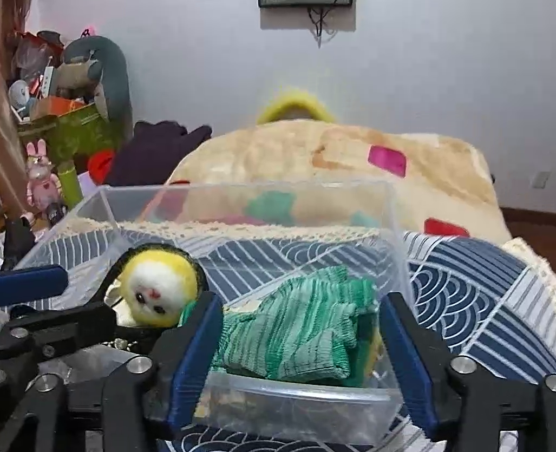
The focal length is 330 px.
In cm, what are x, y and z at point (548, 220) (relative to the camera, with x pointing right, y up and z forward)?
(147.8, 2.2, 139.9)

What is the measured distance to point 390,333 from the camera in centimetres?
10.0

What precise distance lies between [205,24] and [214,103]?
395mm

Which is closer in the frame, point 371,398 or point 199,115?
point 371,398

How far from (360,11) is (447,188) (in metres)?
0.972

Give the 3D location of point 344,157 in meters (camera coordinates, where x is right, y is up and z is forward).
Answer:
(0.135, 0.140, 0.668)

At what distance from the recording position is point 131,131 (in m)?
1.694

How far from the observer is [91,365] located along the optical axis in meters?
0.138

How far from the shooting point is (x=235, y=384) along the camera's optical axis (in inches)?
4.63

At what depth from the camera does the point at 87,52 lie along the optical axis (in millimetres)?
1365

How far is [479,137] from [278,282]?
1476 mm

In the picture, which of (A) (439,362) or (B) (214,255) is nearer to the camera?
(A) (439,362)

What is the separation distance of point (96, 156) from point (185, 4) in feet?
2.779

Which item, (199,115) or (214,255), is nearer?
(214,255)

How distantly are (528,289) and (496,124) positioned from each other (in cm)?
143.1

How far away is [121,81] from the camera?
1446 mm

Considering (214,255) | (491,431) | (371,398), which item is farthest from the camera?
(214,255)

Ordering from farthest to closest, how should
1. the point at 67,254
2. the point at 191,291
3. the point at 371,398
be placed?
the point at 67,254
the point at 191,291
the point at 371,398

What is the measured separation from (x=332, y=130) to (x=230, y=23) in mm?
941

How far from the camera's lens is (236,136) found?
0.797 m

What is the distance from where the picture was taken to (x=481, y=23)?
1.030m

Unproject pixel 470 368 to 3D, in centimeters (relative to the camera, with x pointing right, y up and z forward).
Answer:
(4.7, -3.6, 6.8)

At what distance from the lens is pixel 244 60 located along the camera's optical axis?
1.388 metres
